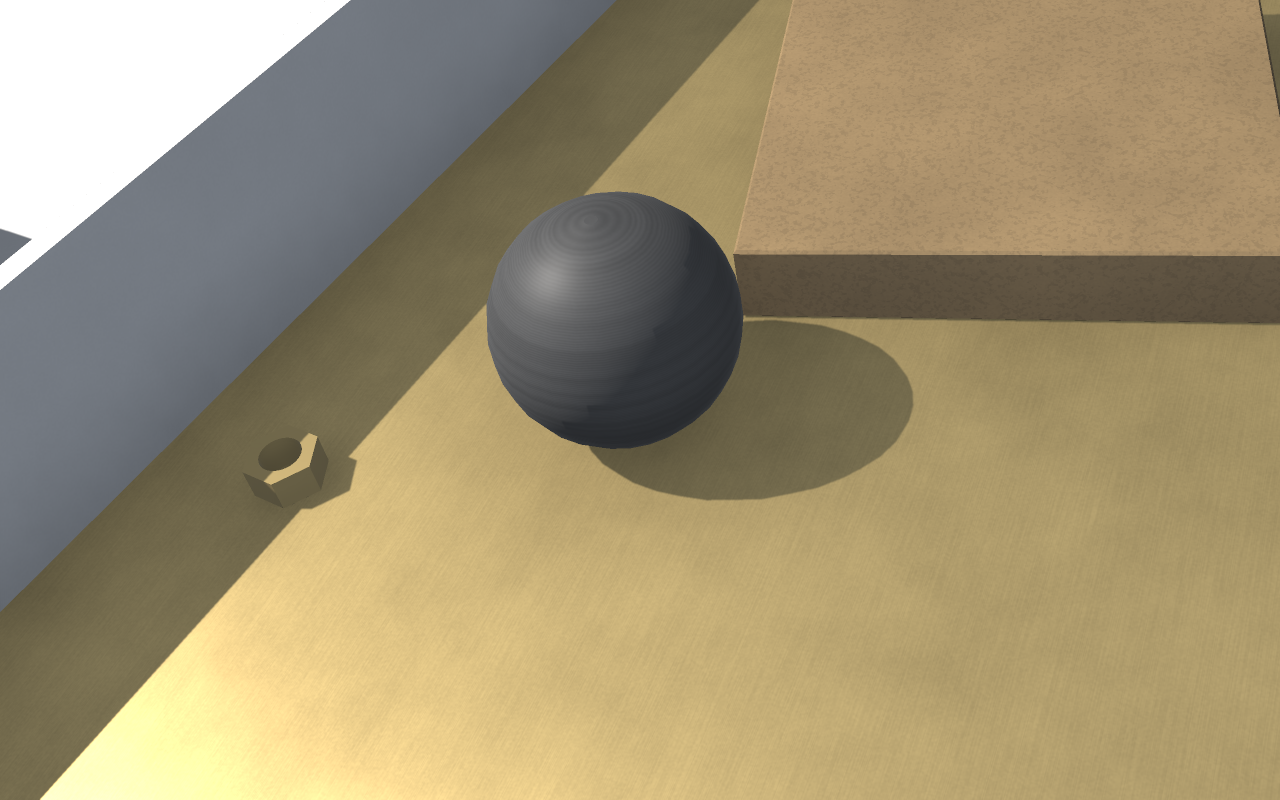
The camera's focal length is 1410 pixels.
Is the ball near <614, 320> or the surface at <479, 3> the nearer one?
The ball near <614, 320> sits closer.
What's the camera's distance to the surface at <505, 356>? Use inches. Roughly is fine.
The camera is 14 inches from the surface at <505, 356>.
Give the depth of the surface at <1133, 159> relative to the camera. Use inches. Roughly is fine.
15 inches.
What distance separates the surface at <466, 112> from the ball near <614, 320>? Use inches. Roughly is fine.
The distance is about 7 inches.
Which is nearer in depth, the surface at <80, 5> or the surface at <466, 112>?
The surface at <466, 112> is nearer the lens.
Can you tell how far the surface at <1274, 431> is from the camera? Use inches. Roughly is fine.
The depth is 14 inches.
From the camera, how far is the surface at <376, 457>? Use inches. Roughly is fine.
It's roughly 16 inches from the lens.
